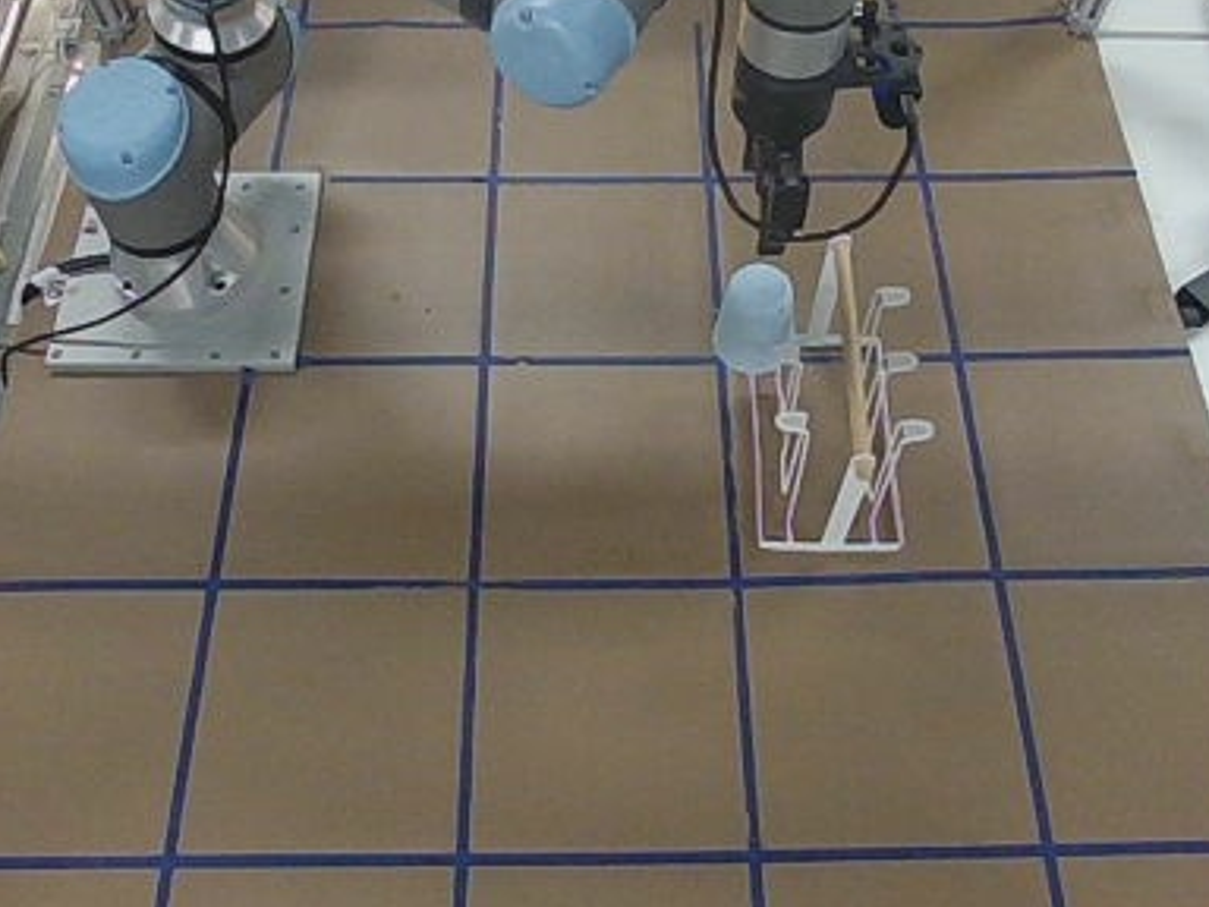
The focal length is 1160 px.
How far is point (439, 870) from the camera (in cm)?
94.2
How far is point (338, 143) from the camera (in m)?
1.329
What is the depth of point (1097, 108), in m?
1.355
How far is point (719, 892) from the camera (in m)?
0.932
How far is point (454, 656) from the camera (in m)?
1.029
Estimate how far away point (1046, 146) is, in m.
1.317
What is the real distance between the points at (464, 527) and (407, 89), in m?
0.573
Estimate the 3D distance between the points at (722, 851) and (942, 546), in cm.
34.5
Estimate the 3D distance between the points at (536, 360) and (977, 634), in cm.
49.6
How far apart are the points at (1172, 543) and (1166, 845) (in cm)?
27.7
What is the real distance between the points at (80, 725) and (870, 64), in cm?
84.1
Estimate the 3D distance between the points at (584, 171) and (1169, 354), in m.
0.646
